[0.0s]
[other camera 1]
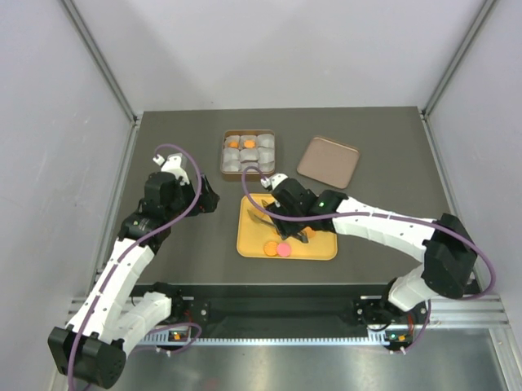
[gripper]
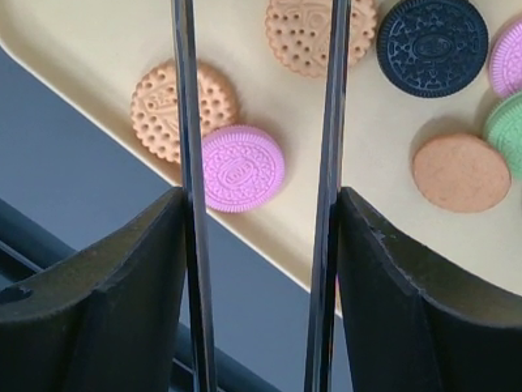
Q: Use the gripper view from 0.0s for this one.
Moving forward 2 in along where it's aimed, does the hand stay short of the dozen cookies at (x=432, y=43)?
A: yes
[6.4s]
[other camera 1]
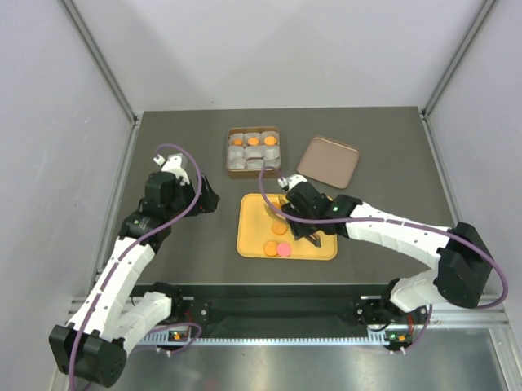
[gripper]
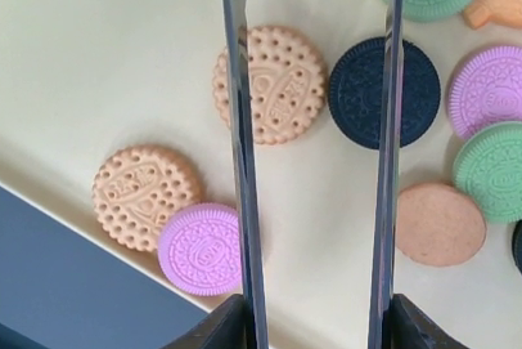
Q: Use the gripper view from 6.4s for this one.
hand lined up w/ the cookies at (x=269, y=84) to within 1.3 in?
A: yes
